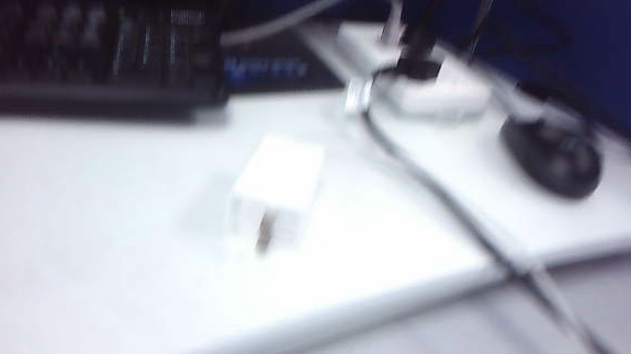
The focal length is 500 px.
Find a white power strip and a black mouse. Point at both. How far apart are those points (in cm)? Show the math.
White power strip: pixel (459, 93), depth ~ 44.8 cm
Black mouse: pixel (559, 157), depth ~ 37.2 cm
Offset across the image ~ 7.9 cm
Depth offset = 44.8 - 37.2 = 7.6 cm
Distance = sqrt(offset across the image**2 + depth offset**2) = sqrt(7.9**2 + 7.6**2) = 11.0 cm
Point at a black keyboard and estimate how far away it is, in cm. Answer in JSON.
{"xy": [14, 57], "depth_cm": 34.6}
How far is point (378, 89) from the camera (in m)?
0.477
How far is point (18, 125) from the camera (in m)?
0.335
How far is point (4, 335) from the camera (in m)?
0.205
